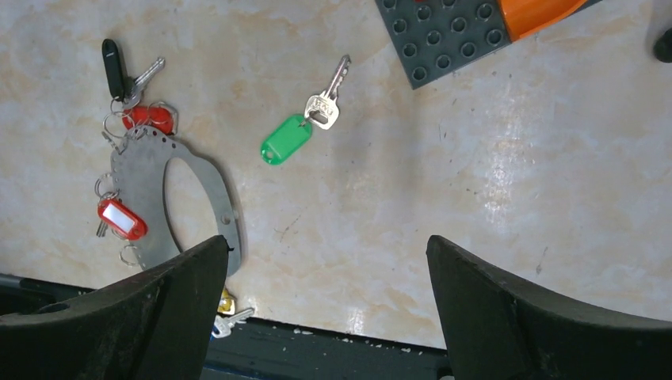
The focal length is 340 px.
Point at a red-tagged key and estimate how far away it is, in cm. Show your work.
Location: (115, 214)
Endpoints: (101, 202), (142, 236)
Size in the image = √((142 − 101)² + (236 − 202)²) = 53 px
Physical size ≈ 4.9 cm
Distance from the camera = focal length × physical size ÷ size in the image = 340 × 4.9 ÷ 53 = 31.4 cm
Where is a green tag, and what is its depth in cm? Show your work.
Location: (290, 136)
Endpoints: (276, 130), (296, 150)
Size in the image = √((296 − 276)² + (150 − 130)²) = 28 px
Physical size ≈ 2.1 cm
Distance from the camera = focal length × physical size ÷ size in the image = 340 × 2.1 ÷ 28 = 25.5 cm
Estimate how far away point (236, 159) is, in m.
0.281
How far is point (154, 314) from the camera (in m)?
0.085
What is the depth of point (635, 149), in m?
0.217
